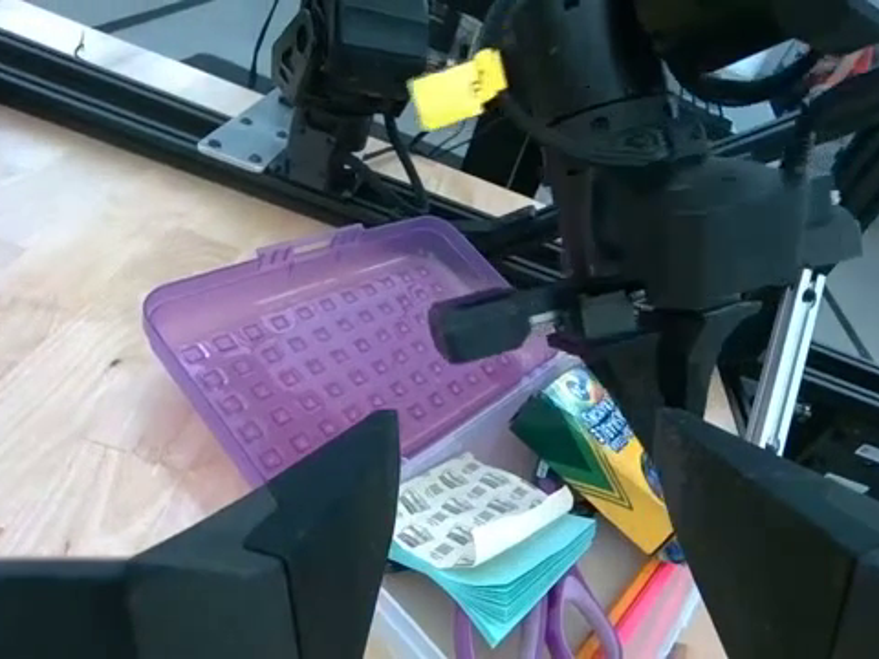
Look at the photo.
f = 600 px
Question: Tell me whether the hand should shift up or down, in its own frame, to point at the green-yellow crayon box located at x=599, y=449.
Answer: down

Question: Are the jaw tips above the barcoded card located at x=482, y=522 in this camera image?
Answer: yes

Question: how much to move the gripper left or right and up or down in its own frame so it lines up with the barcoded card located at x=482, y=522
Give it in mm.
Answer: left by 8 mm, then down by 108 mm

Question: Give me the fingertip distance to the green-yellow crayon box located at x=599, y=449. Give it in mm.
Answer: 206 mm

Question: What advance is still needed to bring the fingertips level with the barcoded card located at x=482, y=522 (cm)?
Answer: 11.6 cm

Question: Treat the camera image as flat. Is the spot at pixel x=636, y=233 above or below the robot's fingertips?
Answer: above

